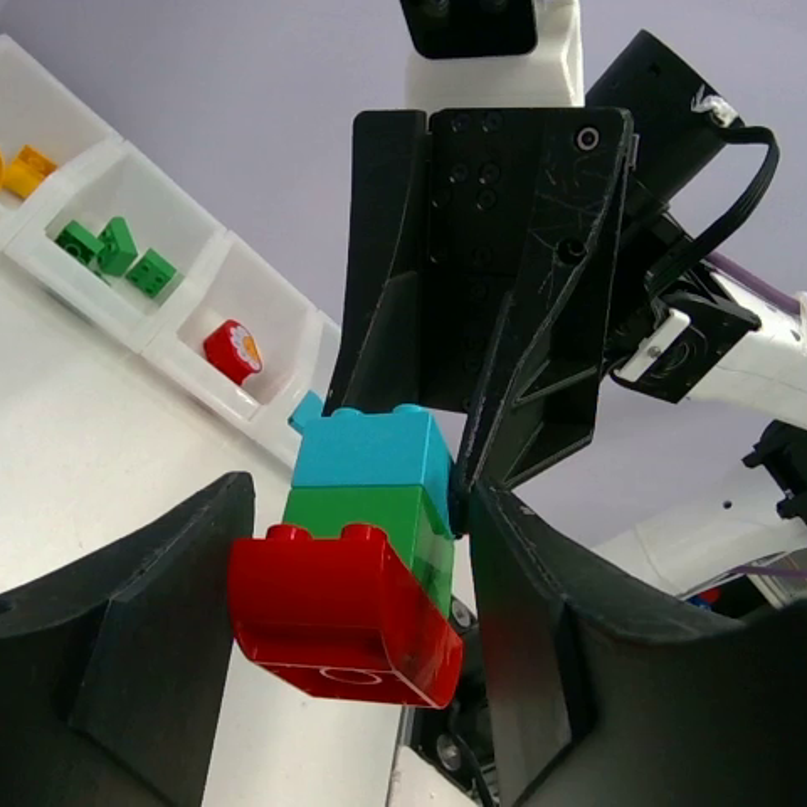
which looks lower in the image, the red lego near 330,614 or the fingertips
The red lego near 330,614
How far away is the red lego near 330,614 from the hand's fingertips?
Approximately 41 millimeters
